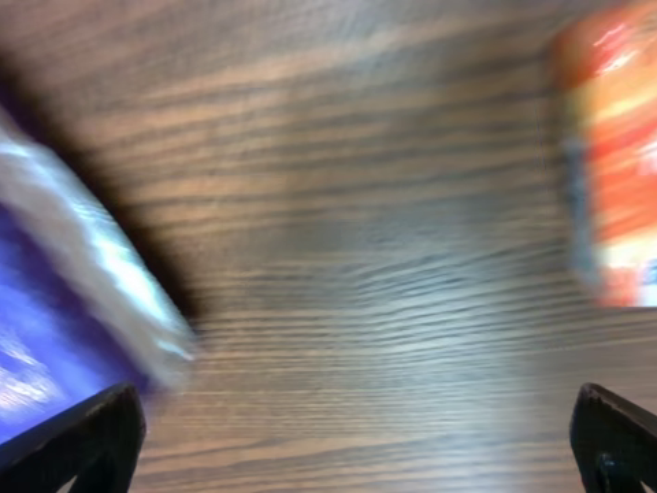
1. Moving forward 10 centimetres along where it's aimed, does the hand stay short of the purple packet?
no
2. For the purple packet, what's the left/right correction for the gripper (centimetres)? Roughly is fine.
left: 10
